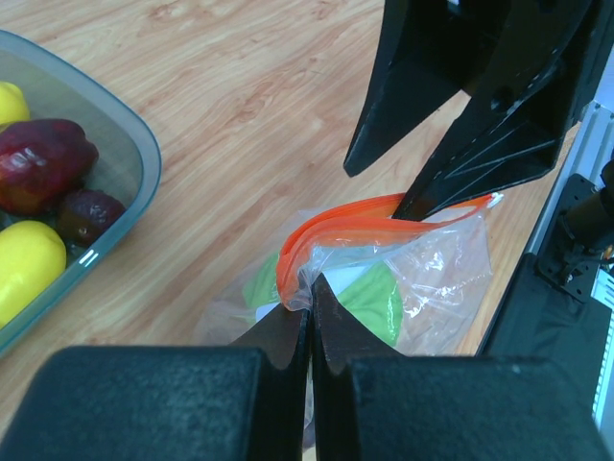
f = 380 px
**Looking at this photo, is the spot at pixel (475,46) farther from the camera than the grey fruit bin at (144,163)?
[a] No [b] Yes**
[a]

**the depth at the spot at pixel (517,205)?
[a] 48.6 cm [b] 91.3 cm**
[a]

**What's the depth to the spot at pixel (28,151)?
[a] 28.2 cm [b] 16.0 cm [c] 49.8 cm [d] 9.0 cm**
[a]

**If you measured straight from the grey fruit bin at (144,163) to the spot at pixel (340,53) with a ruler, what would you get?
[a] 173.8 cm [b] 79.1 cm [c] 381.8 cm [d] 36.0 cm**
[d]

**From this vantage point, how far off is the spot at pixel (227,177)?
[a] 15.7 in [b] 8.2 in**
[a]

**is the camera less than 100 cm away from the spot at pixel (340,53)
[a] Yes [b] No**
[a]

